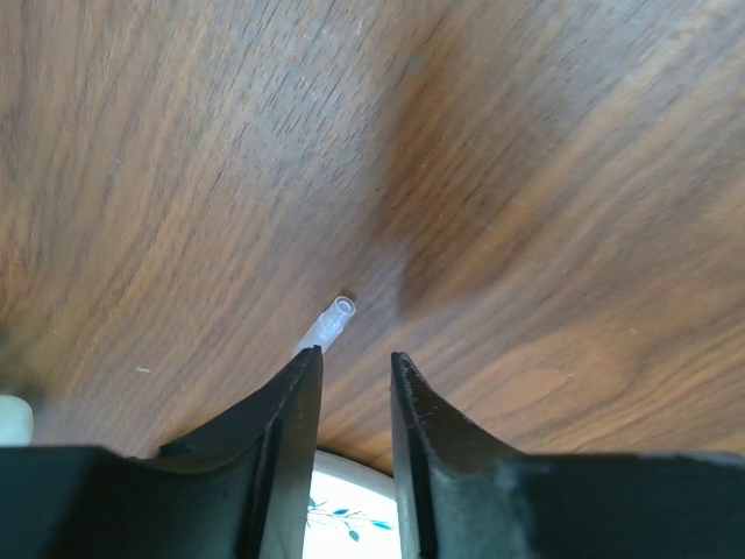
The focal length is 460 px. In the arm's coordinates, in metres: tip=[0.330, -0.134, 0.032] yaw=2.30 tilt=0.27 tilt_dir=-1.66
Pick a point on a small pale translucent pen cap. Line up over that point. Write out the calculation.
Small pale translucent pen cap: pixel (332, 320)
Where the gripper would land: (366, 321)
Offset right in the image ≈ -0.012 m
Offset up in the image ≈ 0.000 m
Image right, in the arm's axes = (cos(yaw), sin(yaw)) = (cos(2.30), sin(2.30)) = (-0.666, 0.746)
Image up, in the arm's axes = (-sin(yaw), cos(yaw)) = (-0.746, -0.666)
Move = offset right * image right + offset up * image up = -0.012 * (-0.666, 0.746) + 0.000 * (-0.746, -0.666) = (0.008, -0.009) m
New position = tip + move = (0.330, -0.134) + (0.008, -0.009) = (0.338, -0.143) m
Length of the move = sqrt(0.008^2 + (-0.009)^2) = 0.012 m
Lined up before moving (within 0.02 m)? 0.012 < 0.02, so yes
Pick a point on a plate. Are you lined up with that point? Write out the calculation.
Plate: pixel (353, 515)
Where the gripper would land: (366, 321)
Offset right in the image ≈ -0.007 m
Offset up in the image ≈ -0.133 m
Image right, in the arm's axes = (cos(yaw), sin(yaw)) = (cos(2.30), sin(2.30)) = (-0.666, 0.746)
Image up, in the arm's axes = (-sin(yaw), cos(yaw)) = (-0.746, -0.666)
Move = offset right * image right + offset up * image up = -0.007 * (-0.666, 0.746) + (-0.133) * (-0.746, -0.666) = (0.104, 0.083) m
New position = tip + move = (0.330, -0.134) + (0.104, 0.083) = (0.434, -0.051) m
Length of the move = sqrt(0.104^2 + 0.083^2) = 0.133 m
Lined up (within 0.02 m)? 0.133 >= 0.02, so no
